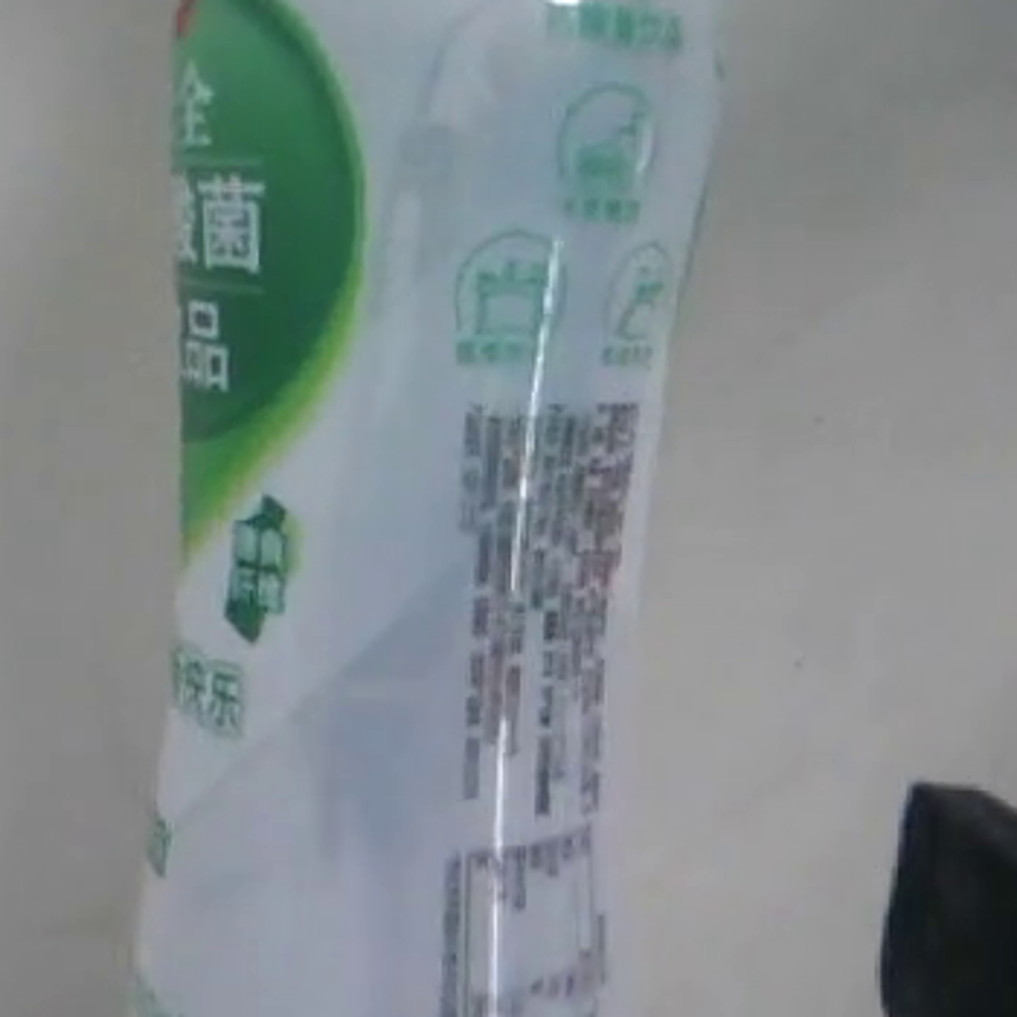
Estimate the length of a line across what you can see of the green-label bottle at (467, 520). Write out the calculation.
Real size ~ 5.1 cm
Opposite edges: (182, 508), (637, 528)
Size in pixels = sqrt((637 - 182)**2 + (528 - 508)**2) = 455 px
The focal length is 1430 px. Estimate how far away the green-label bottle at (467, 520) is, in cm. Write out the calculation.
Depth = focal length * real size / size in pixels = 1430 * 5.1 / 455 = 16.0 cm
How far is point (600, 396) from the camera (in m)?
0.15
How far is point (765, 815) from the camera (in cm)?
21.4
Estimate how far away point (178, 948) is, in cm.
16.5
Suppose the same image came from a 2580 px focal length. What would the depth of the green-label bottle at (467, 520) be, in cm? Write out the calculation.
Depth = focal length * real size / size in pixels = 2580 * 5.1 / 455 = 28.9 cm
